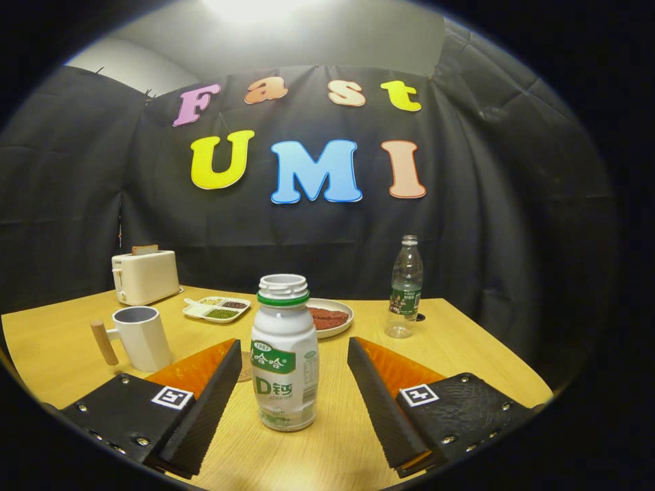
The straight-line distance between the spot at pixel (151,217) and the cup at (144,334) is 1035 mm.
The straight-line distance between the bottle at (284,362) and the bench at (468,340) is 415 mm.
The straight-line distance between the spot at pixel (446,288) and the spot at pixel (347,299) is 448 mm.
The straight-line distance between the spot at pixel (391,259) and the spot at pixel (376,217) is 206 mm.
